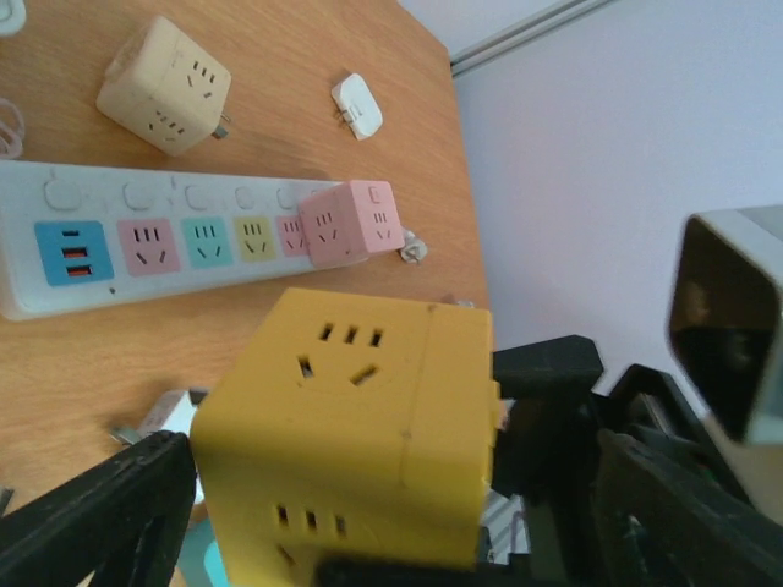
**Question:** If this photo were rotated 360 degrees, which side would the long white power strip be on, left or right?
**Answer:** Left.

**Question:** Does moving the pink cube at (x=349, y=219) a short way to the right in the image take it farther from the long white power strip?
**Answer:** Yes.

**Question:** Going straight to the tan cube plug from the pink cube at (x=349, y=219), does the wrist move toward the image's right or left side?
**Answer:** Left.

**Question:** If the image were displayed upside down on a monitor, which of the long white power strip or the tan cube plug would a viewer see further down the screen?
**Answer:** The tan cube plug.

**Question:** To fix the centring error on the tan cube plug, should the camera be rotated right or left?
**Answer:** Left.

